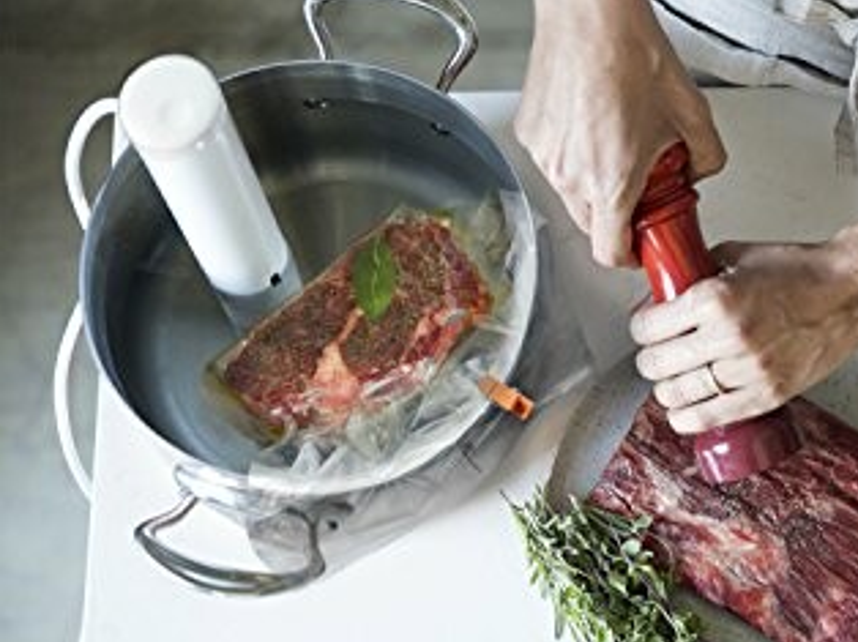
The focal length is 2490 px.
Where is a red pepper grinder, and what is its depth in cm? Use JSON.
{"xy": [676, 277], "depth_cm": 128.5}
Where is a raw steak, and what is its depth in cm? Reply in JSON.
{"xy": [782, 531], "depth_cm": 136.0}
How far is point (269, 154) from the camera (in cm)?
138.8
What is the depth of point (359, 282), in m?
1.359
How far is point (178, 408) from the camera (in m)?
1.350
